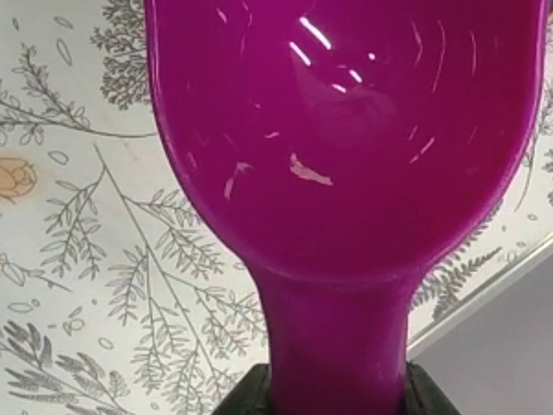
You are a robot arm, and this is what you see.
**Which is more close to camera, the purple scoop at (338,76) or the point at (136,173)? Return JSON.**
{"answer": "purple scoop at (338,76)"}

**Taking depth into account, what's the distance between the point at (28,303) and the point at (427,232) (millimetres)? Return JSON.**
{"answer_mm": 231}

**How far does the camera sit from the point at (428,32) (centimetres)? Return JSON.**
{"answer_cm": 11}

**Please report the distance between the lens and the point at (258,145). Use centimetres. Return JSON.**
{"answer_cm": 11}

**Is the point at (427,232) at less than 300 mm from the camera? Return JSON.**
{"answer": true}

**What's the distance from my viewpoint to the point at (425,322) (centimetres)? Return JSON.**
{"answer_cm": 36}

